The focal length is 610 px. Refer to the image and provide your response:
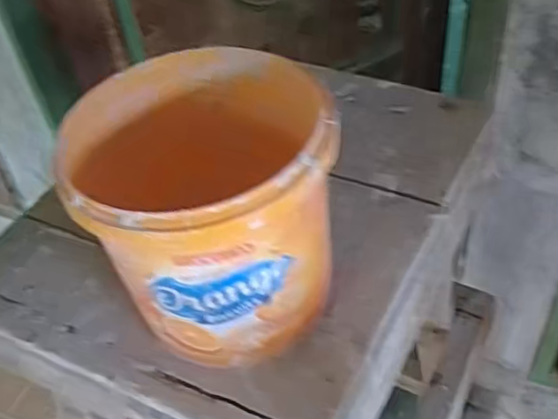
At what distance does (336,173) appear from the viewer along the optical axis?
0.553 m

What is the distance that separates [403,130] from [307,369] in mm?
269

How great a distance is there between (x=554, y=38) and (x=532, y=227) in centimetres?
30.0

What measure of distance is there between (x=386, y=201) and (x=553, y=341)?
648 millimetres

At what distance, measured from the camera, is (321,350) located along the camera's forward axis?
16.81 inches

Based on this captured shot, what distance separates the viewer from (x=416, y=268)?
1.583ft

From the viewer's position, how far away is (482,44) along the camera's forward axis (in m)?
0.711

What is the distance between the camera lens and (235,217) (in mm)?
321

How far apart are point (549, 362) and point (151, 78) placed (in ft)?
3.005

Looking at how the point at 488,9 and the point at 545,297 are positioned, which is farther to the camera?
the point at 545,297

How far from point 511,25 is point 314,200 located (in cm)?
45.1

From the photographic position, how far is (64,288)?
0.509 metres

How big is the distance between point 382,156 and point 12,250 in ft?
1.096

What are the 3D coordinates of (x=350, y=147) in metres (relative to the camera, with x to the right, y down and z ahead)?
(0.069, -0.059, 0.578)

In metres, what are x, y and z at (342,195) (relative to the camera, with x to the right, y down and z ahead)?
(0.056, -0.012, 0.538)

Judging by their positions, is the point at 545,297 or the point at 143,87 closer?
the point at 143,87

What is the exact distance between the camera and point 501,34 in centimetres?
69.7

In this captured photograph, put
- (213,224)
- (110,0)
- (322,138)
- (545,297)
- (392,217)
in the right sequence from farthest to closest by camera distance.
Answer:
(110,0) > (545,297) > (392,217) > (322,138) > (213,224)

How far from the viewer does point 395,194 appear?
0.535 meters

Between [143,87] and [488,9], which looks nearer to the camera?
[143,87]

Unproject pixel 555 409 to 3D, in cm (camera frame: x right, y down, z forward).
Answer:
(54.1, 39.2, 115.5)

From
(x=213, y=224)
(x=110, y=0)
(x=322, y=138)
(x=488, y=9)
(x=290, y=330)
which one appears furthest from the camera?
(x=110, y=0)

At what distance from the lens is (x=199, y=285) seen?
362 mm
